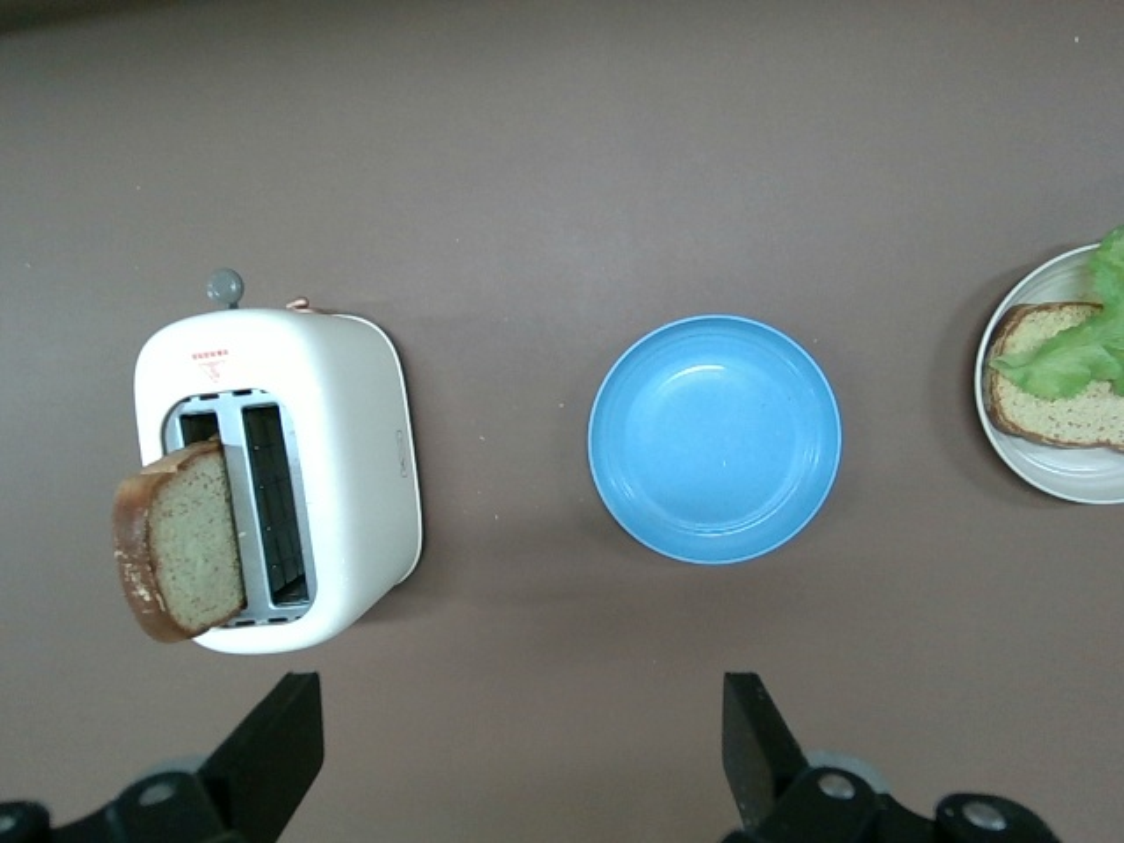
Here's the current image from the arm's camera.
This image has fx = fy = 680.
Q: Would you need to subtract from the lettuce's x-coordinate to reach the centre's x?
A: yes
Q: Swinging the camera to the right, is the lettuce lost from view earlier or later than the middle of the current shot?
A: later
